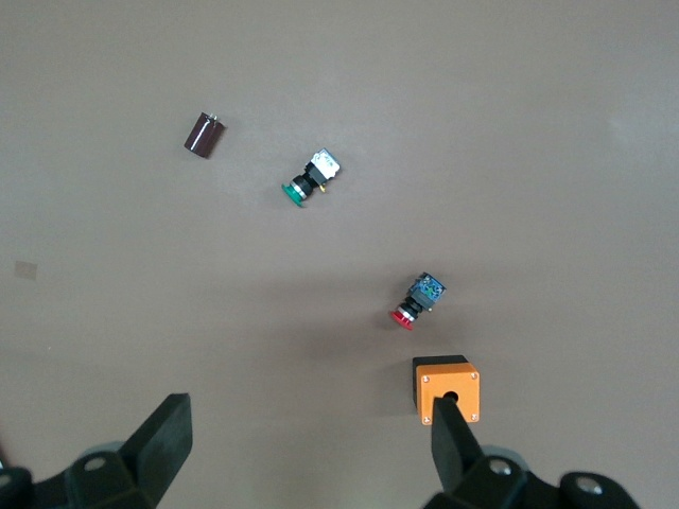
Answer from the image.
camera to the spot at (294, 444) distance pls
Looks like 0.615 m.

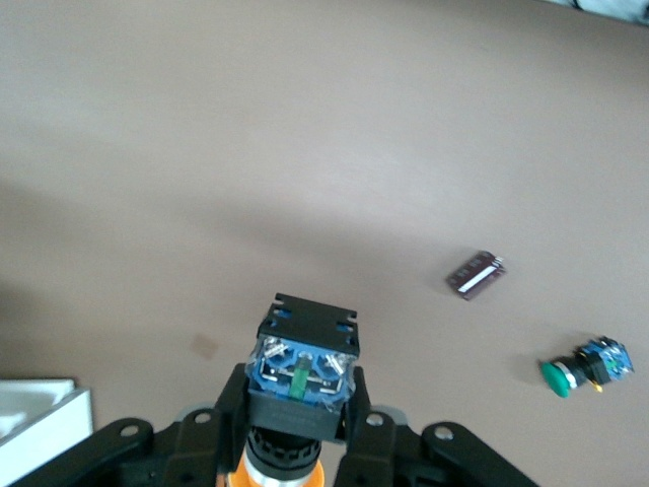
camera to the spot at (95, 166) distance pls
Looks like 0.447 m.

